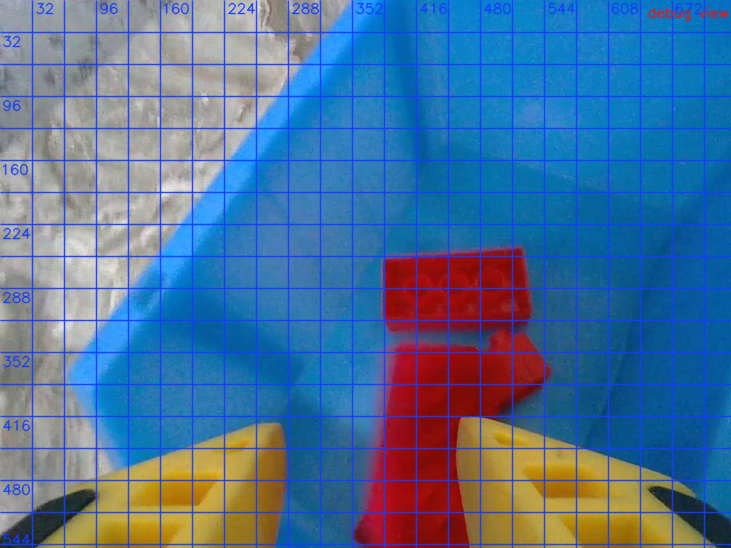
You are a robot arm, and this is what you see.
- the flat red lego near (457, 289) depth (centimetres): 20
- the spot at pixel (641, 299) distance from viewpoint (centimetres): 20
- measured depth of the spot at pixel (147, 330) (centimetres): 13
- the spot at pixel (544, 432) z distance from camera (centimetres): 19
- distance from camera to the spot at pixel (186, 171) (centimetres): 30
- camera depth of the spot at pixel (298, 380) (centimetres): 22
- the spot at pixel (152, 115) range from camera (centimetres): 33
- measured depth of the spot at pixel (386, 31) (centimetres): 17
